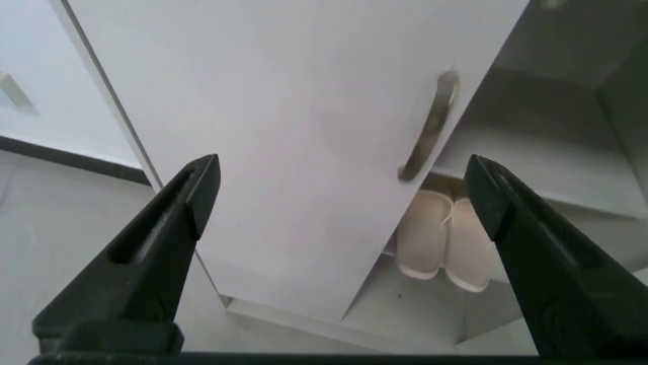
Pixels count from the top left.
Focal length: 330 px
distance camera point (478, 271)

42.0 centimetres

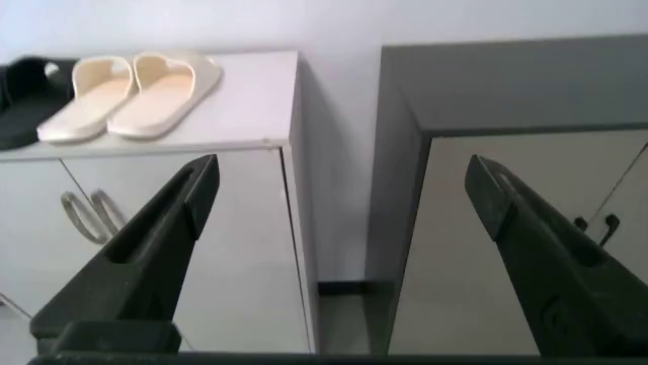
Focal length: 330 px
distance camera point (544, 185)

37.7 centimetres

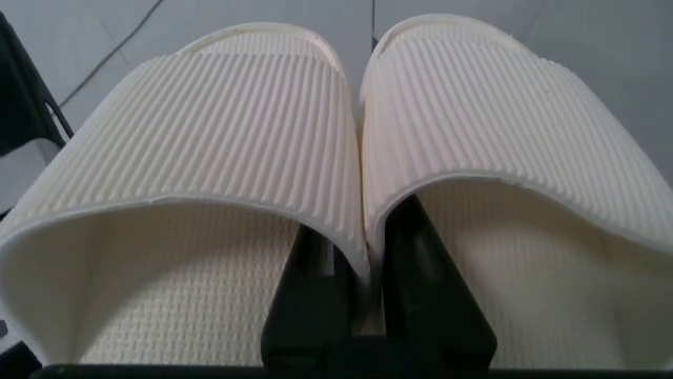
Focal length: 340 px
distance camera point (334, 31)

44.1 centimetres

